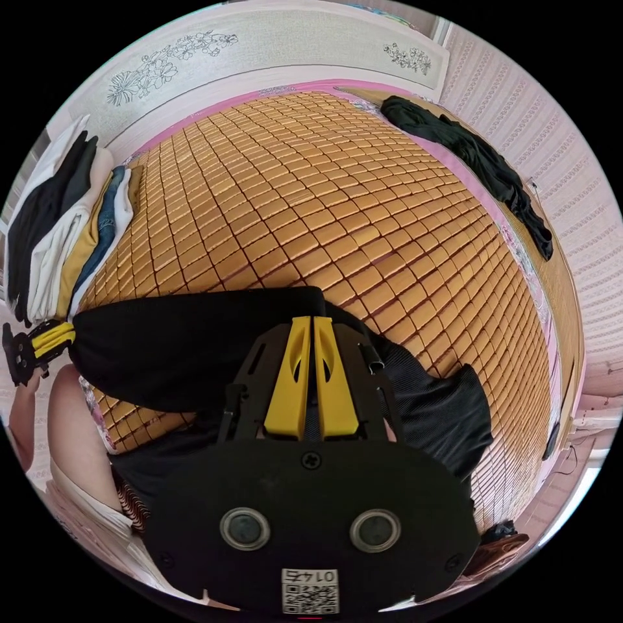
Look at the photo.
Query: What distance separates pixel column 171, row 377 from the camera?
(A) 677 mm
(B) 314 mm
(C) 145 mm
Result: (C)
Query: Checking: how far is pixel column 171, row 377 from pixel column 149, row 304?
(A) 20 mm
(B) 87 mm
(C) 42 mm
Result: (B)
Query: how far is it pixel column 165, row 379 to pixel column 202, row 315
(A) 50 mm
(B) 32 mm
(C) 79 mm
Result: (C)
